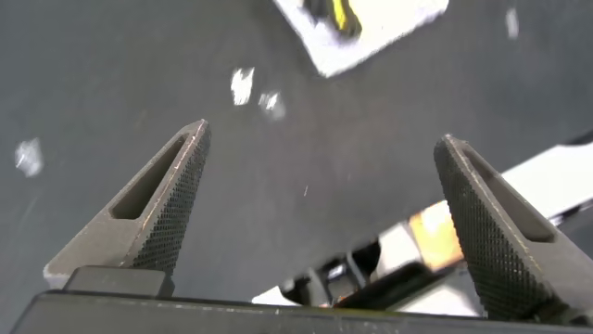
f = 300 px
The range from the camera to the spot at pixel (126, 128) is 28.4 cm.
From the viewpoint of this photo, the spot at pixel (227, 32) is 29.9 cm away.
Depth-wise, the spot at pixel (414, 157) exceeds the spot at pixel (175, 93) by 6.0 cm.
